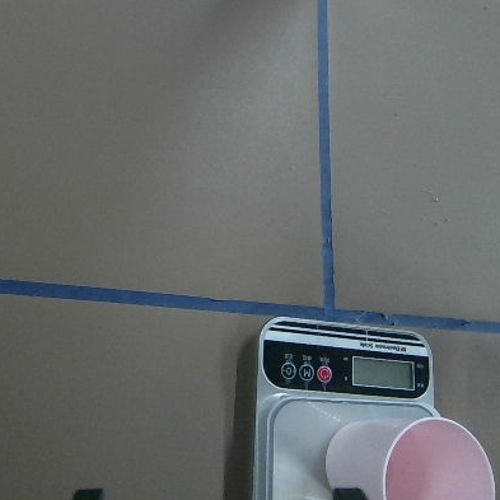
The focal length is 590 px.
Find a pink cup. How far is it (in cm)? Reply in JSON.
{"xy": [426, 458], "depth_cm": 39.3}
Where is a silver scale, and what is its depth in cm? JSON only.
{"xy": [331, 375], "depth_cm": 44.6}
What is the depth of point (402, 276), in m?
0.506
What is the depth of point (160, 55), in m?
0.492
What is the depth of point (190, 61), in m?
0.499
